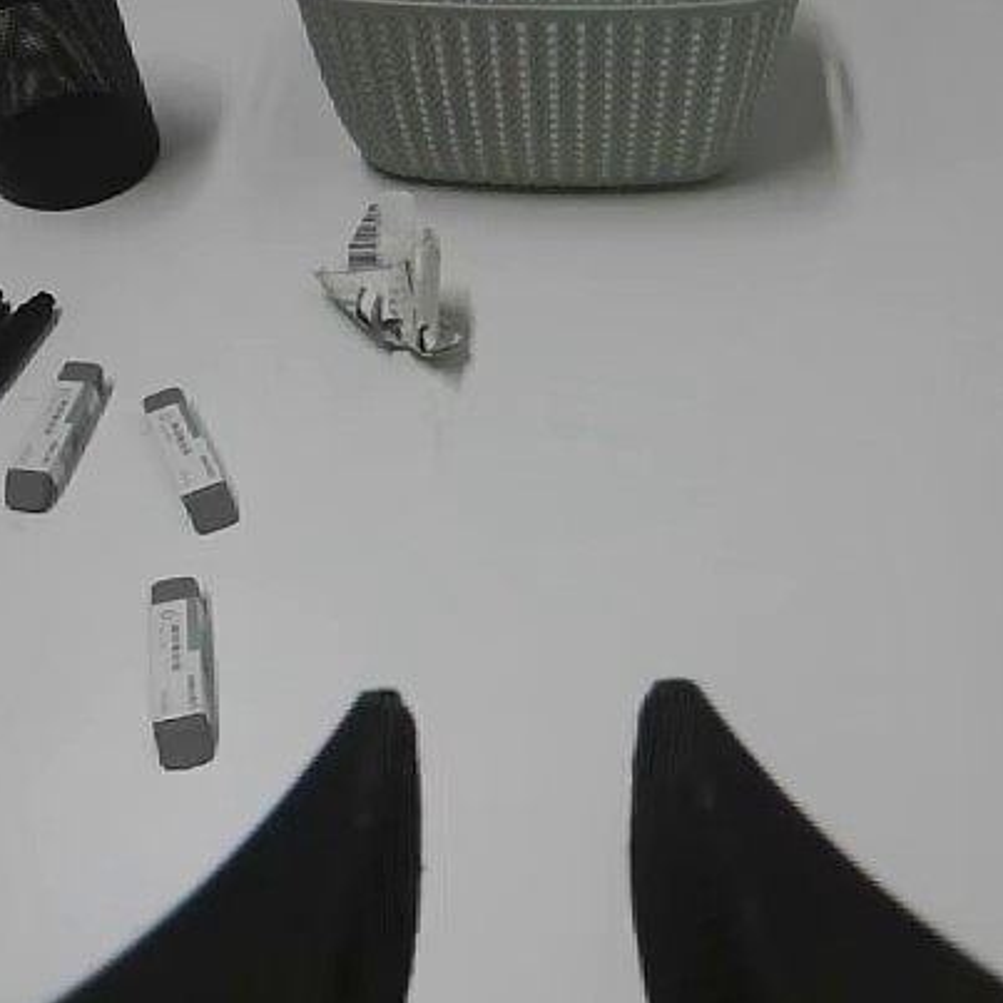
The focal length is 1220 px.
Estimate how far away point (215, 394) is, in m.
0.445
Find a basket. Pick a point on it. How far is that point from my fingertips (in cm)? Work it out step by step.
Where the fingertips would meet: pixel (530, 785), depth ≈ 12.1 cm
Basket: pixel (541, 83), depth ≈ 45.8 cm
Ahead = object depth - fingertip depth = 45.8 - 12.1 = 33.7 cm
Right of the fingertips ≈ 0.1 cm
Down from the fingertips ≈ -19.2 cm
Total distance = √(ahead² + right² + down²) = √(33.7² + 0.1² + (-19.2)²) = 38.8 cm
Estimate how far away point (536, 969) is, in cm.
31.9
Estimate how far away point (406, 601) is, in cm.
38.8
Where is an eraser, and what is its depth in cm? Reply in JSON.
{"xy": [192, 456], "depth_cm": 41.5}
